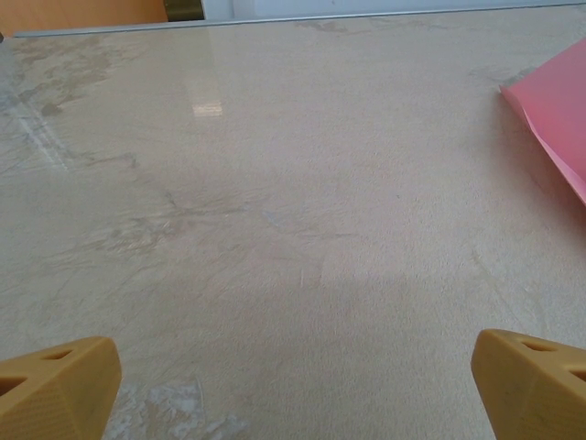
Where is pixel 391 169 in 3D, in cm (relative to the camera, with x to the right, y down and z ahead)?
(6.5, -3.1, 22.8)

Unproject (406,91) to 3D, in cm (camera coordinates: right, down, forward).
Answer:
(9.3, -10.0, 28.1)

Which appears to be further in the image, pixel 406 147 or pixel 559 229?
pixel 406 147

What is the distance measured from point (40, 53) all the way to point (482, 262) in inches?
16.16

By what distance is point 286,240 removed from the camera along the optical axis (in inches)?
7.73

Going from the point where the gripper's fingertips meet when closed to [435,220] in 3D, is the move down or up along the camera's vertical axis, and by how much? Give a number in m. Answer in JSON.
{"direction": "up", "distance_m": 0.033}

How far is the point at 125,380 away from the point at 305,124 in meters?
0.19

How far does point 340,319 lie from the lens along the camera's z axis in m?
0.17

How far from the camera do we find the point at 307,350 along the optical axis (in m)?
0.16

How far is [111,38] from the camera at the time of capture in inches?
13.86

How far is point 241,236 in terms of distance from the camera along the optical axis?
19.9cm

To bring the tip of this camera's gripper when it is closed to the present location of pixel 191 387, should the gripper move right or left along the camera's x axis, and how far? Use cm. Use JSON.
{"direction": "left", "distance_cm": 4.2}

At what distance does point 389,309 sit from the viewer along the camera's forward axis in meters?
0.17

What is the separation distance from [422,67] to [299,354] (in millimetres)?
261

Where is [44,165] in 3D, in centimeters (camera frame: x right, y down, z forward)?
(-16.6, -3.5, 23.9)

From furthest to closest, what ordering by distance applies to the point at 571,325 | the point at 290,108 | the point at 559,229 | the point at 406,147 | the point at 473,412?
the point at 290,108 → the point at 406,147 → the point at 559,229 → the point at 571,325 → the point at 473,412

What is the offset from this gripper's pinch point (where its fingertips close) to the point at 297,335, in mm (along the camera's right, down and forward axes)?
(3, 20, 70)

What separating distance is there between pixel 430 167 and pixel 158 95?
8.45 inches

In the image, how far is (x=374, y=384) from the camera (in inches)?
5.89

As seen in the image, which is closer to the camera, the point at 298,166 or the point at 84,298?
the point at 84,298

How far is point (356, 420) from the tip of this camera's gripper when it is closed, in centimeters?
7.2

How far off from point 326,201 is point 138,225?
11.0 centimetres

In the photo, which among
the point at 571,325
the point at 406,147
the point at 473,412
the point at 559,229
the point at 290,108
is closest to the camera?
the point at 473,412

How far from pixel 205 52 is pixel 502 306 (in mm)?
308

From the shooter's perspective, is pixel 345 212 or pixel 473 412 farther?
pixel 345 212

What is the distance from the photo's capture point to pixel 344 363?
0.510 ft

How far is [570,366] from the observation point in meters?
0.07
